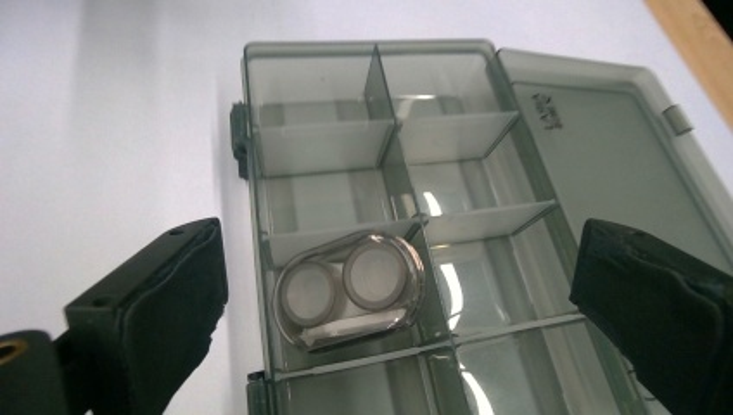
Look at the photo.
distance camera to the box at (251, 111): 0.16 meters
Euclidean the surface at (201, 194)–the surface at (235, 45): 0.10 meters
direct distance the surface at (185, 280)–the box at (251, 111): 0.11 meters
